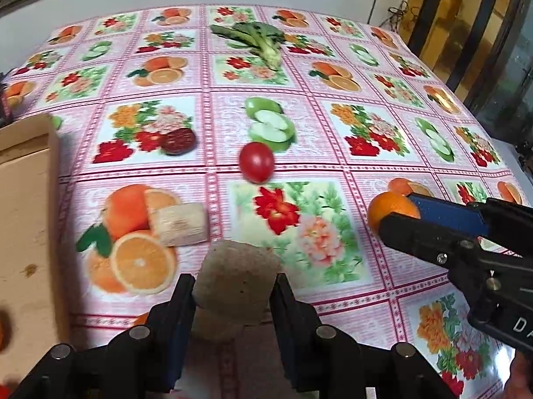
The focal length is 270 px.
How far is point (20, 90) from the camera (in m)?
0.298
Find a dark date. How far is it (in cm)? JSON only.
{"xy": [178, 142], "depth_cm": 21.5}
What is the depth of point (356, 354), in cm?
6.4
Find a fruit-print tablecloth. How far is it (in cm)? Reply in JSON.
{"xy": [333, 135], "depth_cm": 25.8}
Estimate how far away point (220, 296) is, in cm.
10.0
